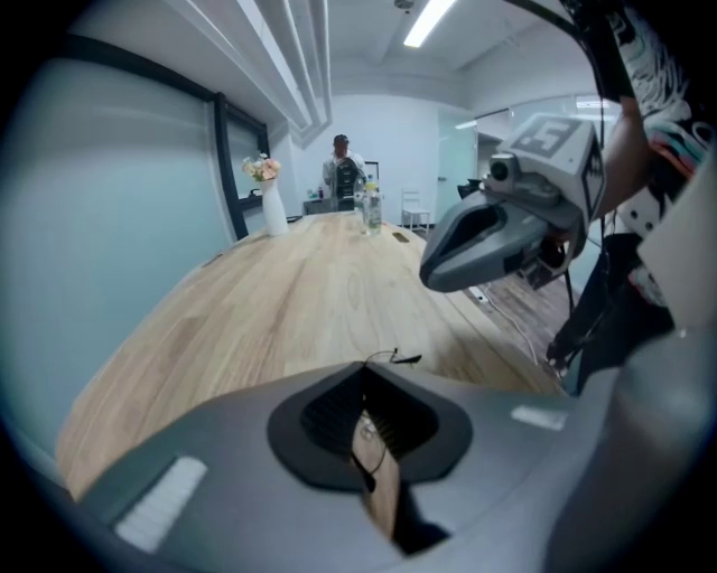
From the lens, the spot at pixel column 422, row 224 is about 324.1 centimetres away.
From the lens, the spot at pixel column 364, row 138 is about 240.7 centimetres away.
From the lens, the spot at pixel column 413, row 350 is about 17.8 centimetres away.
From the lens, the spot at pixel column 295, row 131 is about 182.6 centimetres away.
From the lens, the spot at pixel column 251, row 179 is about 141.1 centimetres away.
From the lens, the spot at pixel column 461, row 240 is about 14.0 centimetres away.
